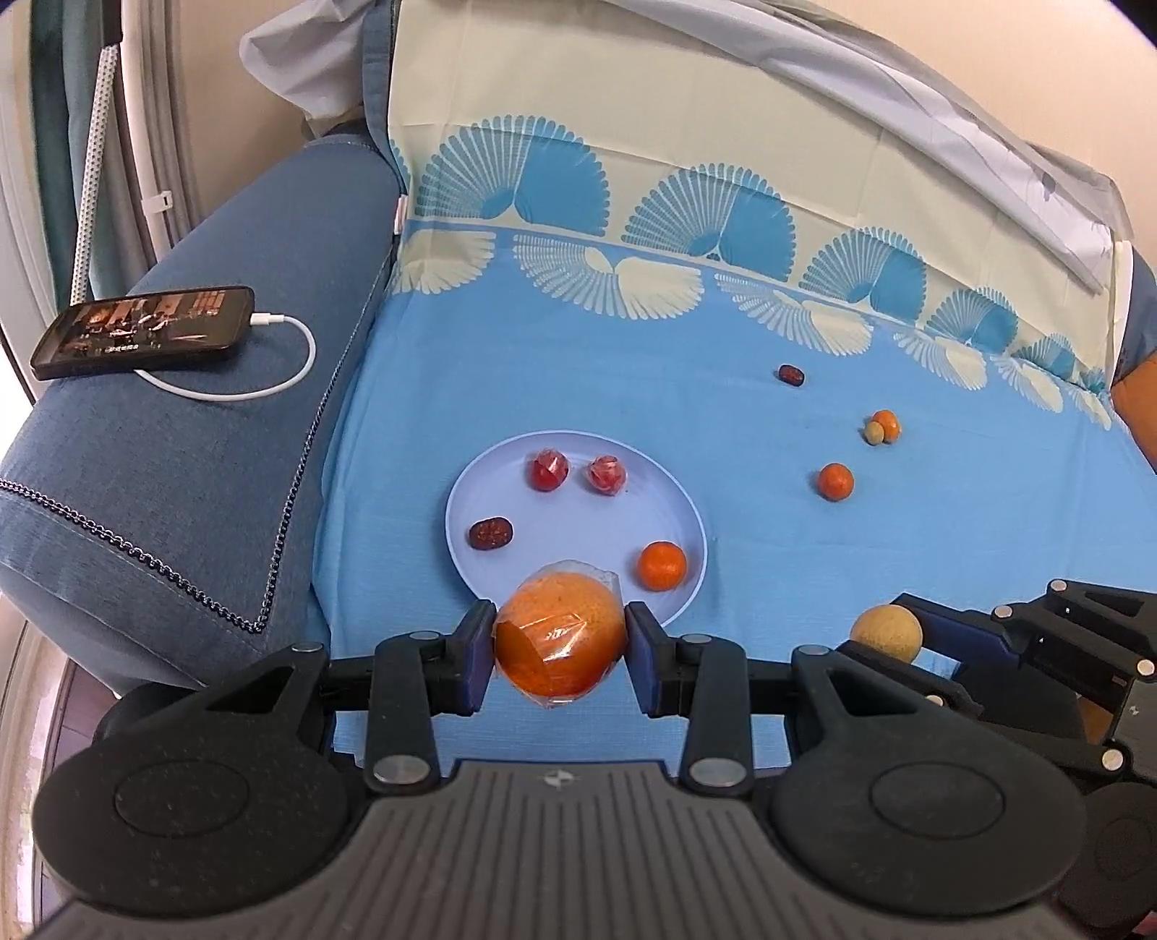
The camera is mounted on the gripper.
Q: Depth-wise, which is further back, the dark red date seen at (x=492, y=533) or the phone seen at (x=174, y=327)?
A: The dark red date is more distant.
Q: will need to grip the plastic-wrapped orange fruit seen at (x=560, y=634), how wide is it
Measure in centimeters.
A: That'd be about 3.2 cm.
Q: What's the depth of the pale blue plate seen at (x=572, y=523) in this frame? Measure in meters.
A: It's roughly 0.430 m from the lens.
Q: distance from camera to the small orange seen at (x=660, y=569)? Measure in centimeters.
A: Somewhere near 38.8 cm.
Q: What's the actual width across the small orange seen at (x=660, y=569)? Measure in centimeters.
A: About 3.8 cm.
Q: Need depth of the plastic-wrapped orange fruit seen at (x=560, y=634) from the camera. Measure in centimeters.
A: 12.6 cm, roughly.
